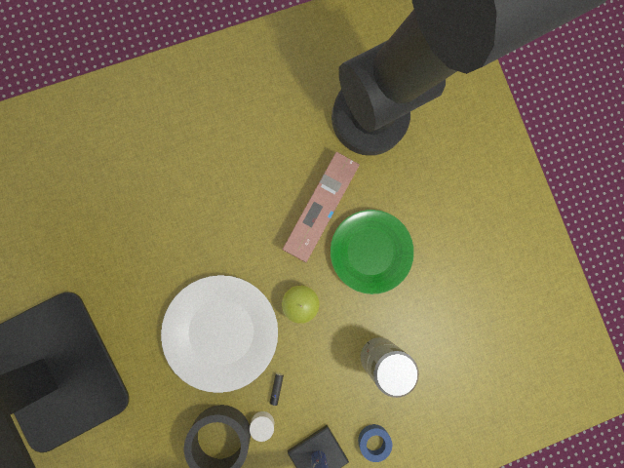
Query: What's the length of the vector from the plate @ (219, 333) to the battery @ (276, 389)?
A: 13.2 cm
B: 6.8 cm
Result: A: 13.2 cm
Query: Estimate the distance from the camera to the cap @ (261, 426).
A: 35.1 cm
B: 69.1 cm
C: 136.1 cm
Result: B: 69.1 cm
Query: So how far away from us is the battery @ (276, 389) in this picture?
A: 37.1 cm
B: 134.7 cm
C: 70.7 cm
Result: C: 70.7 cm
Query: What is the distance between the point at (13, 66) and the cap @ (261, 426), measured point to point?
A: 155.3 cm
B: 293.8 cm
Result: A: 155.3 cm
